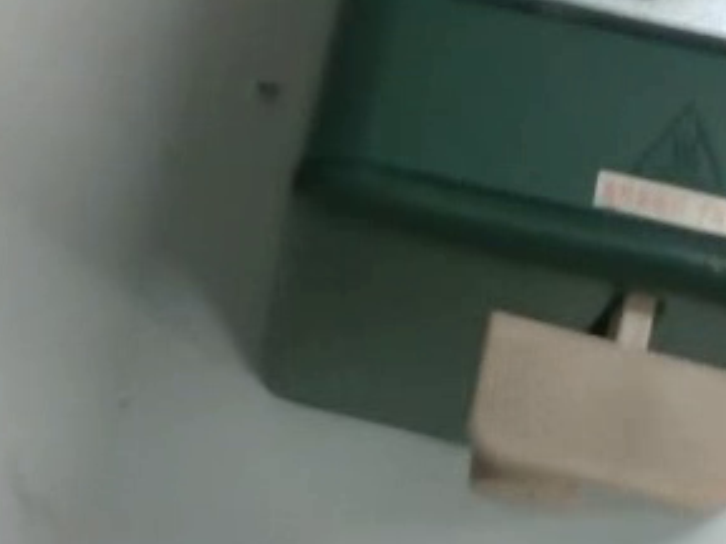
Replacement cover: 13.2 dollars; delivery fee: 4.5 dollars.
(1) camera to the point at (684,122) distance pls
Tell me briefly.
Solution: That's 25.7 centimetres.
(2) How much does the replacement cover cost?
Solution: The replacement cover costs 13.2 dollars.
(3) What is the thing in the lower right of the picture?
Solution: A tan, block-shaped part
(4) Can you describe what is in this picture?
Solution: A blurry close-up shows a dark green box-like object with a pale label on it, next to a plain light grey surface, with a tan block-shaped part in front of it at the lower right.
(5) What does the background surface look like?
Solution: It is a plain, pale grey surface with a few small dark marks.
